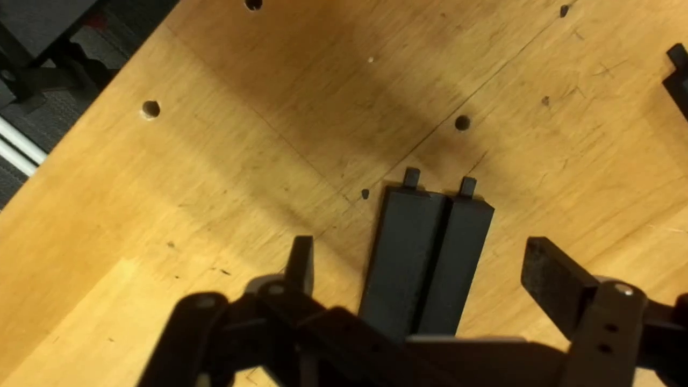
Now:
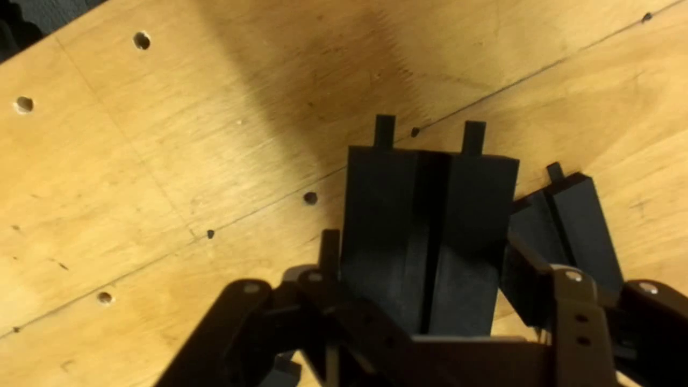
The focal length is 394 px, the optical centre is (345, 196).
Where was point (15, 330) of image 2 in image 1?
hidden
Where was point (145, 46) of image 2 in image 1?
[257, 5]
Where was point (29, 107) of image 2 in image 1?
[155, 111]
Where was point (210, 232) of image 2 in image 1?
[365, 192]
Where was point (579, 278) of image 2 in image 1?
on the gripper
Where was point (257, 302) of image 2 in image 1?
on the gripper
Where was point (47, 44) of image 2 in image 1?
[159, 36]
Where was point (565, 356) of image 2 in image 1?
on the gripper
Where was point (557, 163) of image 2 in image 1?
out of view
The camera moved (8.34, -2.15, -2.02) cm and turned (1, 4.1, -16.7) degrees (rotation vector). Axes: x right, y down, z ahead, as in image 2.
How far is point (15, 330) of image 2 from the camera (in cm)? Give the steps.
In image 1: hidden, so can't triangulate
Depth: about 28.1 cm
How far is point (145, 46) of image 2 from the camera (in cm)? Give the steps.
In image 1: (257, 5)
Lens distortion: small
Corrected for the turn = (257, 5) rotated by (-1, -4.1, 16.7) degrees = (287, -10)
Disparity in x = 287 - 145 = 142 px
Pixels from centre = 287 - 345 = -58 px
Depth = (focal length * move right - pixels from centre * move ahead) / disparity = (394 * 8.34 - (-58) * (-2.02)) / 142 = (3285.96 - 117.16) / 142 = 3168.8 / 142 = 22.3 cm
